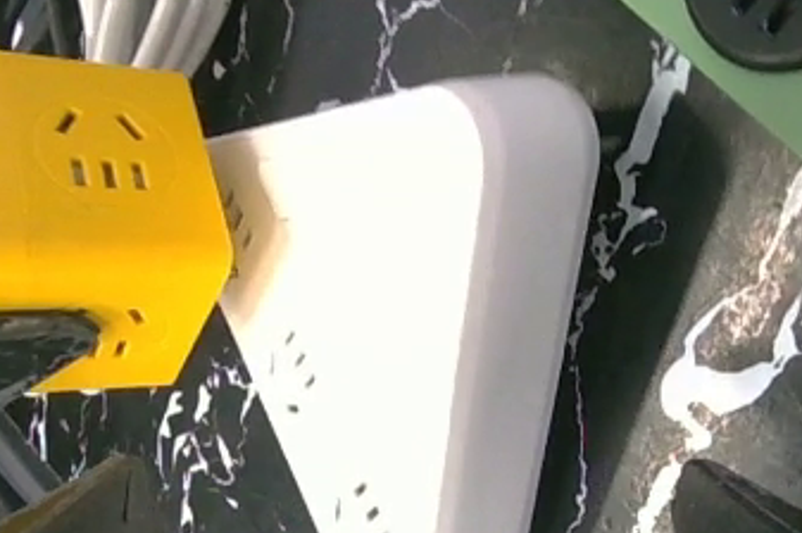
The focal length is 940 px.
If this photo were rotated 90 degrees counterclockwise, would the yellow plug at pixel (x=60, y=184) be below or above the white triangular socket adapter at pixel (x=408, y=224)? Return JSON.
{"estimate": "below"}

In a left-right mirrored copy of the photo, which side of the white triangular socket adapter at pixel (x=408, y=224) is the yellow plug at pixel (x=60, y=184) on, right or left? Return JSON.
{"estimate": "right"}

